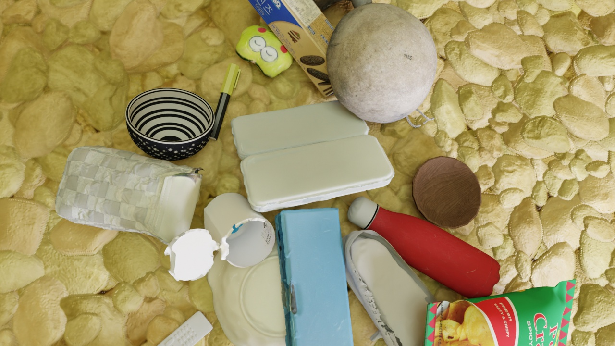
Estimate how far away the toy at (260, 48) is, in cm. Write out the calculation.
Opposite edges: (241, 33), (288, 68)
Real size ≈ 9.4 cm
Size in pixels = √((288 - 241)² + (68 - 33)²) = 59 px
Focal length ≈ 440 px
Depth = focal length × real size / size in pixels = 440 × 9.4 / 59 = 70.1 cm
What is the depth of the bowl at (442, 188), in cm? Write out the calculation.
Opposite edges: (446, 156), (446, 228)
Real size ≈ 11.4 cm
Size in pixels = 228 - 156 = 72 px
Depth = focal length × real size / size in pixels = 440 × 11.4 / 72 = 69.7 cm
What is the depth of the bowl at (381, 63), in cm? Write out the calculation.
Opposite edges: (381, 3), (382, 123)
Real size ≈ 17.4 cm
Size in pixels = √((382 - 381)² + (123 - 3)²) = 120 px
Depth = focal length × real size / size in pixels = 440 × 17.4 / 120 = 63.8 cm
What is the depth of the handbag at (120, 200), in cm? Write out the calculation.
Opposite edges: (62, 177), (195, 208)
Real size ≈ 18.7 cm
Size in pixels = √((195 - 62)² + (208 - 177)²) = 137 px
Depth = focal length × real size / size in pixels = 440 × 18.7 / 137 = 60.1 cm
